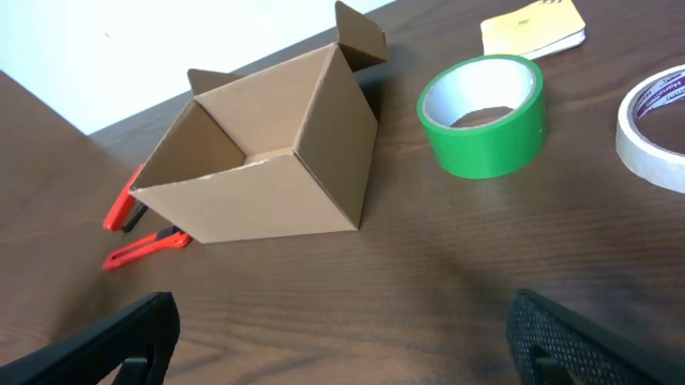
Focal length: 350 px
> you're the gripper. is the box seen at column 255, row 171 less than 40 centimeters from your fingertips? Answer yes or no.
yes
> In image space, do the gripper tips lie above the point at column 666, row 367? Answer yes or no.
yes
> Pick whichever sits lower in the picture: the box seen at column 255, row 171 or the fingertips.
the fingertips
